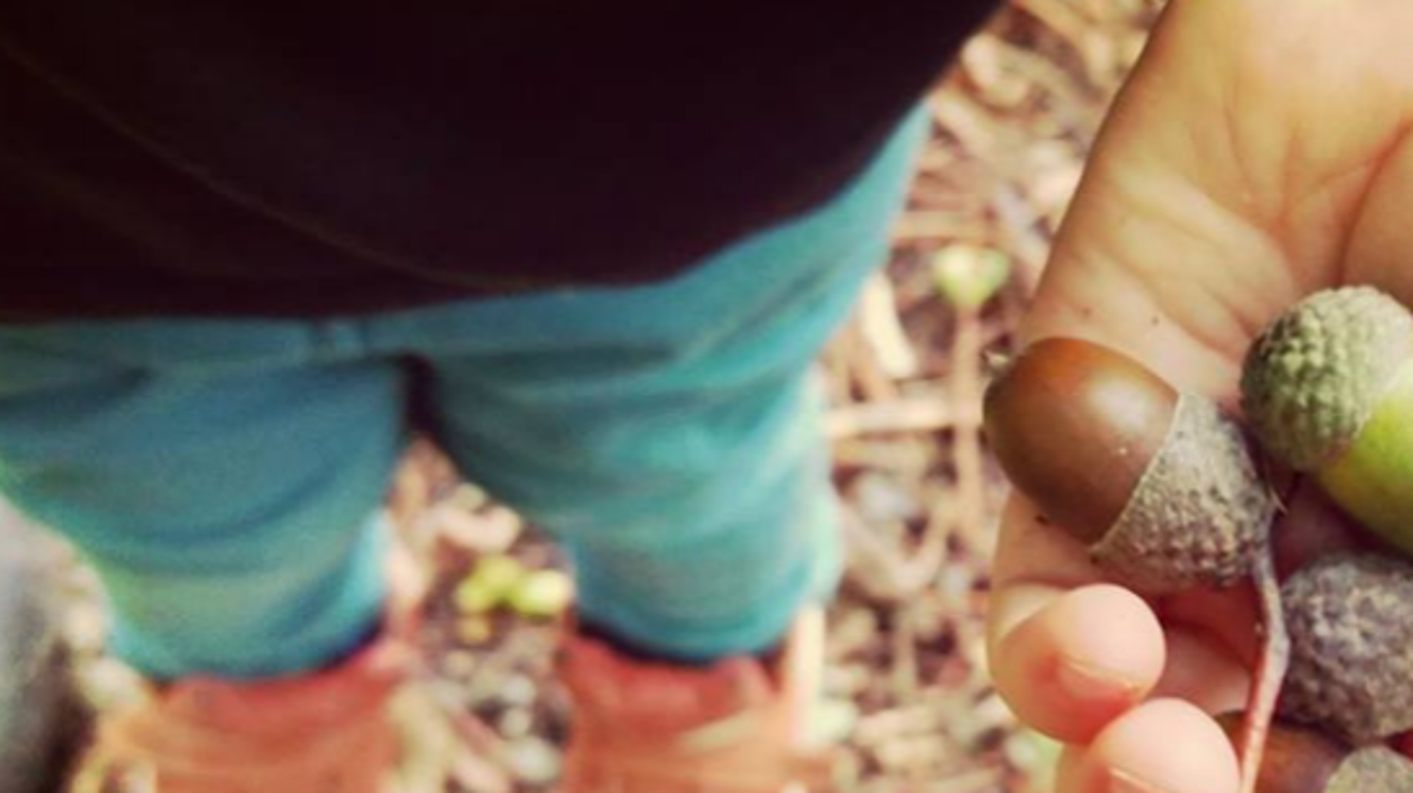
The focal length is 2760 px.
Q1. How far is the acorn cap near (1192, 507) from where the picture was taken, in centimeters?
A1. 23.3 centimeters

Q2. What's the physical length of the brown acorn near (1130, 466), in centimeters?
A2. 2.6 centimeters

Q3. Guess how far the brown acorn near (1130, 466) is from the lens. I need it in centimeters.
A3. 23.3 centimeters

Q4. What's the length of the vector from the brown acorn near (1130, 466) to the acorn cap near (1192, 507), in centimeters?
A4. 0.6 centimeters

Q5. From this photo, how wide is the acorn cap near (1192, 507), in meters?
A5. 0.016 meters

